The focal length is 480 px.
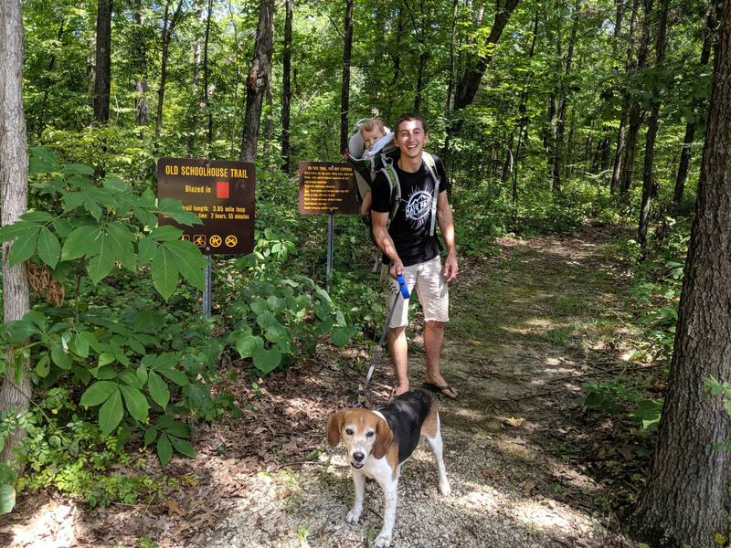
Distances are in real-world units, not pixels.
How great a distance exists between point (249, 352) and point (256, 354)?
0.18 feet

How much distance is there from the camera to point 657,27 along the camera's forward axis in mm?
10922

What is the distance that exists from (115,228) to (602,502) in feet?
10.6

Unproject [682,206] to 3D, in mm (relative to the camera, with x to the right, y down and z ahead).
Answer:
(9893, -2099, 14969)

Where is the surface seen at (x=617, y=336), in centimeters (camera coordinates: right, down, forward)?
(310, 77, 591)

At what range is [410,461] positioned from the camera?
3.42 meters

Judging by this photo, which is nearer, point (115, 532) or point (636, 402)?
point (115, 532)

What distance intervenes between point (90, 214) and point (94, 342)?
69 cm

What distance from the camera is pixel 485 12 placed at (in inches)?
579

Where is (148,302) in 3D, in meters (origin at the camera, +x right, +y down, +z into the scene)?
(-2.01, 0.27, 4.44)

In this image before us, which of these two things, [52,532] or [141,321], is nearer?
[52,532]

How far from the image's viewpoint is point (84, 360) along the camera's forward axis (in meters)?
2.80

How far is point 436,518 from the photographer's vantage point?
2.87 m

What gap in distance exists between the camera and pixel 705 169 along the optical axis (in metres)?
2.46

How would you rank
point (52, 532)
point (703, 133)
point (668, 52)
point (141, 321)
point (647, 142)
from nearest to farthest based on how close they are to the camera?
point (52, 532) < point (141, 321) < point (703, 133) < point (647, 142) < point (668, 52)

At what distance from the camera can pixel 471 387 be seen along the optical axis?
4.71 metres

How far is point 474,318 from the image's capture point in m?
6.81

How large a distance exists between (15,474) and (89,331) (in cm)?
88

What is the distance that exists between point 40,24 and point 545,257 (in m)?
17.2

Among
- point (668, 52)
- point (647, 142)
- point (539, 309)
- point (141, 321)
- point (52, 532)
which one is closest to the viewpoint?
point (52, 532)

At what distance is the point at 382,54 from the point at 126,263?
486 inches

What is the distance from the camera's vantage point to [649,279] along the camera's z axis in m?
8.23

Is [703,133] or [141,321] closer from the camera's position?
[141,321]
